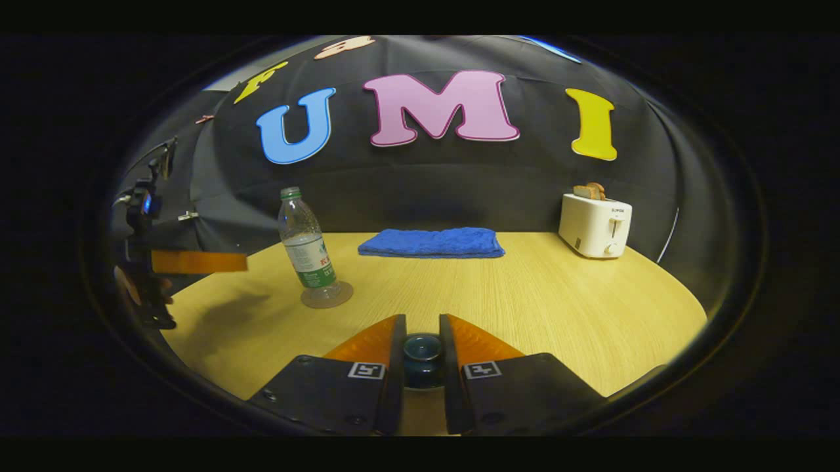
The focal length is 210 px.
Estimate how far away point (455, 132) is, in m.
0.490
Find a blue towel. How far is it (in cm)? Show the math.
Pixel: (464, 243)
Endpoints: (364, 242), (497, 242)
Span in pixels = 497 - 364 = 133 px
True span ≈ 36.9 cm
Distance from the camera = focal length × true span / span in pixels = 210 × 36.9 / 133 = 58.3 cm
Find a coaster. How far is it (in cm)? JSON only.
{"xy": [313, 302], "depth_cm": 32.8}
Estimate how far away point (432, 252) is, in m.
0.521
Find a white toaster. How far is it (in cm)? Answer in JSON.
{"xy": [593, 218], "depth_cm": 35.4}
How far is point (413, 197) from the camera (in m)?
0.615
